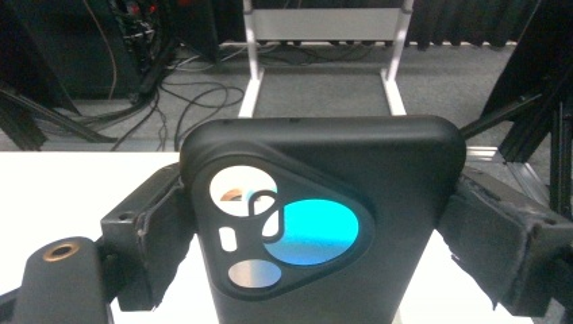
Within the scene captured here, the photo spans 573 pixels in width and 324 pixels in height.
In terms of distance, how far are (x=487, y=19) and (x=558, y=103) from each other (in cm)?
113.7

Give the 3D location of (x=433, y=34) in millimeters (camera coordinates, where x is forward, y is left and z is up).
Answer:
(1888, -952, 822)

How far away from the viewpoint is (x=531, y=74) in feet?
3.231

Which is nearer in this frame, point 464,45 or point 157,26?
point 157,26

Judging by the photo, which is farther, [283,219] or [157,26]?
[157,26]

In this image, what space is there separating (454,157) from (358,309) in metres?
0.066

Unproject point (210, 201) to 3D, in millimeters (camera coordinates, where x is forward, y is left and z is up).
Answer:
(80, 21, -11)

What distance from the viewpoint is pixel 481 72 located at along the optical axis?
67.65 inches

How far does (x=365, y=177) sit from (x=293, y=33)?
5.065ft

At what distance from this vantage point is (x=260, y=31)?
1.480 metres

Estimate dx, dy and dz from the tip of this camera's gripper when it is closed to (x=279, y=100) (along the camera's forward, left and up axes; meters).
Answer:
(1.459, 0.045, 0.331)

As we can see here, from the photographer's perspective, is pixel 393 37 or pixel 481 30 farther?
pixel 481 30

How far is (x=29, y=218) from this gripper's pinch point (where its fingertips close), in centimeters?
34.9

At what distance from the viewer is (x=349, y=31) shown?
1465mm

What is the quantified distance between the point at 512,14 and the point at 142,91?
220.3 centimetres

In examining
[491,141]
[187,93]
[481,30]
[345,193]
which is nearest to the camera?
[345,193]

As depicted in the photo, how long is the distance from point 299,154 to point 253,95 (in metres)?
1.531

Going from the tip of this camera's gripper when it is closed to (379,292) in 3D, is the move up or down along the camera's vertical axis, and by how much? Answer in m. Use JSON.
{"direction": "down", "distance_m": 0.038}

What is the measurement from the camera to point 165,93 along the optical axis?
163.5cm

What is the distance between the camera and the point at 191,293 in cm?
24.9

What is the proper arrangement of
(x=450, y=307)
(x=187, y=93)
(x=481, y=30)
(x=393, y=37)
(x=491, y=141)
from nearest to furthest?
(x=450, y=307) < (x=491, y=141) < (x=393, y=37) < (x=187, y=93) < (x=481, y=30)

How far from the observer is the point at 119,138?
1382 mm

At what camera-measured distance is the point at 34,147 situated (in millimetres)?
1307

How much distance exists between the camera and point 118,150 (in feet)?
4.343

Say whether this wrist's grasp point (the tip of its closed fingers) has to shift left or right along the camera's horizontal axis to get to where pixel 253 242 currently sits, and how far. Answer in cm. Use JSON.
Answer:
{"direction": "left", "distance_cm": 1.8}

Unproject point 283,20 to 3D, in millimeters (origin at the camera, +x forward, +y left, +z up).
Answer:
(1431, 14, 687)

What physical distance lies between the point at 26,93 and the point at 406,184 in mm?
1597
